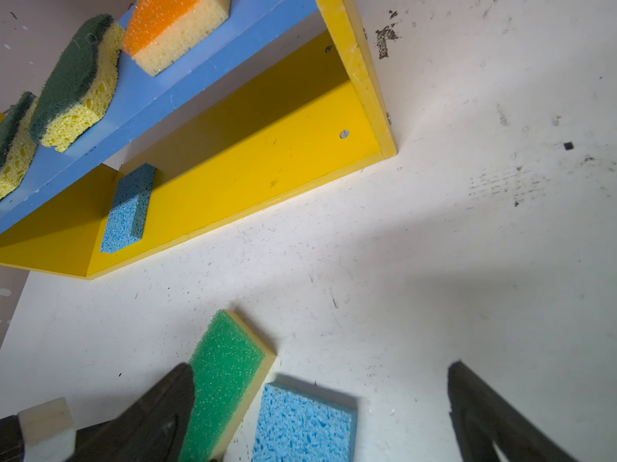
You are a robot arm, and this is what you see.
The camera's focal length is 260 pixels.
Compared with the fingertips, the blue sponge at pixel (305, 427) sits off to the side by 1.0 cm left.
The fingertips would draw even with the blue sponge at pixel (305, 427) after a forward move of 4.2 cm.
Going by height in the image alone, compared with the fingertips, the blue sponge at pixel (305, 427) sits lower.
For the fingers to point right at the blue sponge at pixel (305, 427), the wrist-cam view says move down.
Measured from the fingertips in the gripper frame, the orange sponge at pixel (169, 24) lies 8.6 cm left, 11.7 cm up and 12.3 cm forward.
